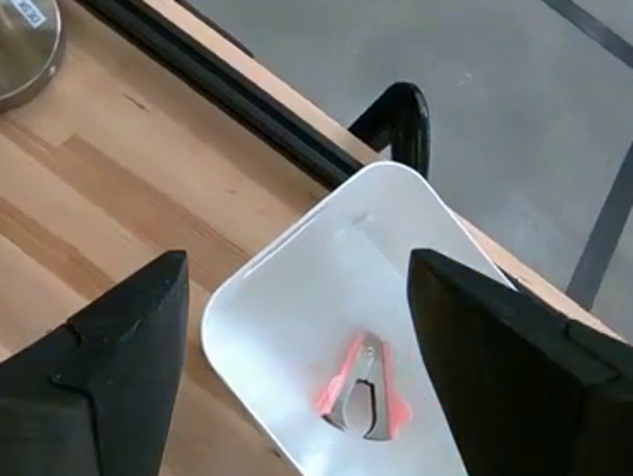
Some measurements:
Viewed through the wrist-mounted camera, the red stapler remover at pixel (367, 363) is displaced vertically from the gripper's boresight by 15 cm down.
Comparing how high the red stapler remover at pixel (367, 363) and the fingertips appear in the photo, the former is lower.
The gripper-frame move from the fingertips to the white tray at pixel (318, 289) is 3 cm to the right, 12 cm down and 19 cm forward.
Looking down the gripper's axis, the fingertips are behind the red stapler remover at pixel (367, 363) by 16 cm.
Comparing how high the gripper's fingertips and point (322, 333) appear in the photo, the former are higher.
